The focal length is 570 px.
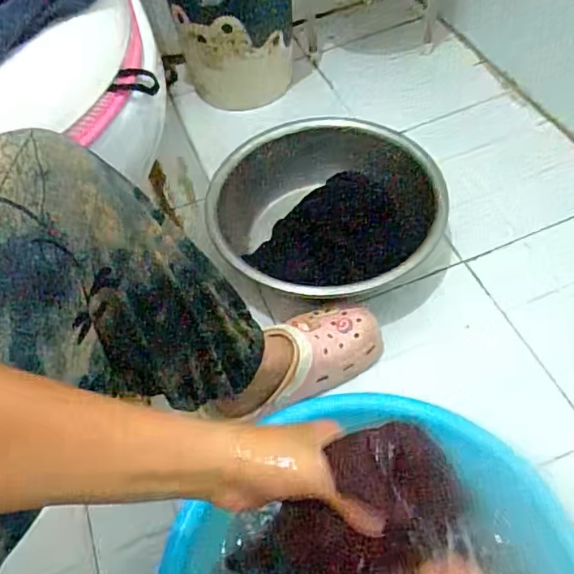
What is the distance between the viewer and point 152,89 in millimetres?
505

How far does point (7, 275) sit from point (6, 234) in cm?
2.4

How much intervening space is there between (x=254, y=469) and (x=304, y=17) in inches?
43.66

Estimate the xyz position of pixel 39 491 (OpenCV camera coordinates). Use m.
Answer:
(-0.128, 0.106, 0.294)

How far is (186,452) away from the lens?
323 millimetres

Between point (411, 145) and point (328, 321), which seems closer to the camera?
point (328, 321)

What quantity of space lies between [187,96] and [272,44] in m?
0.21

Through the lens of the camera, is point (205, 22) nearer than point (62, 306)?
No

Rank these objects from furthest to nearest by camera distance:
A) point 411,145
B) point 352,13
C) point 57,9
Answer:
point 352,13 > point 411,145 > point 57,9

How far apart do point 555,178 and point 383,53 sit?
0.46 meters

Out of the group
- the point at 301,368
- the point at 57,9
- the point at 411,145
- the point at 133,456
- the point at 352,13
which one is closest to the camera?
the point at 133,456

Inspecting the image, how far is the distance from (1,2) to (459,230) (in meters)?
0.71

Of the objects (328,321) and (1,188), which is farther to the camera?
(328,321)

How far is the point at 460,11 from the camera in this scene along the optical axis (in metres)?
1.17

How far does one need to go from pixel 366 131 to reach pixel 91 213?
621mm

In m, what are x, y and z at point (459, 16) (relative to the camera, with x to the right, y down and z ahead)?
(0.353, -0.554, 1.168)

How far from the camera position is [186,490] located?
0.34 meters

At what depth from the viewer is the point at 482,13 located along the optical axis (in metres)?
1.16

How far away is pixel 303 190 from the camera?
93.2 cm

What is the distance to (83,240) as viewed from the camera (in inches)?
14.47

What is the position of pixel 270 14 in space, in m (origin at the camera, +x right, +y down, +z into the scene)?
(-0.027, -0.447, 0.935)

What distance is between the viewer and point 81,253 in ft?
1.21

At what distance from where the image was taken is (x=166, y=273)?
44.4cm
